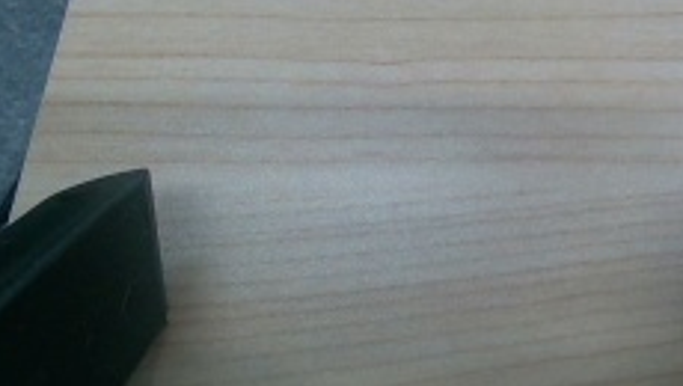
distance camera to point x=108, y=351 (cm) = 7.6
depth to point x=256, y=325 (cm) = 10.2
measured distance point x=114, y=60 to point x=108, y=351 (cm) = 6.7
